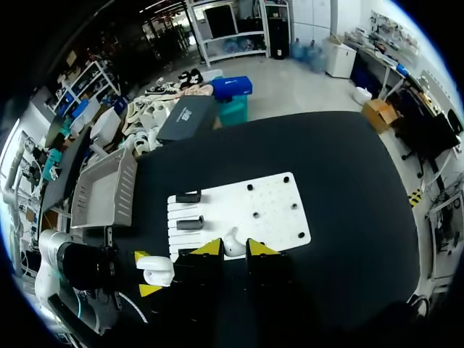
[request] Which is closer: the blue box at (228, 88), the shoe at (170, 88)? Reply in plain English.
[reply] The shoe, it seems.
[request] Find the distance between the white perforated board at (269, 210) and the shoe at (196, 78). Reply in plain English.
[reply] Roughly 45.3 inches.
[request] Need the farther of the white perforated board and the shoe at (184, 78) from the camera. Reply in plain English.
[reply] That's the shoe.
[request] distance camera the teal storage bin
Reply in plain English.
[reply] Estimated at 44.5 inches.
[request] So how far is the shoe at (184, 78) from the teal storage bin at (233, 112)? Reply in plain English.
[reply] Close to 20.4 inches.
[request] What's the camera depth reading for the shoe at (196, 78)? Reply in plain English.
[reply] Its depth is about 38.0 inches.
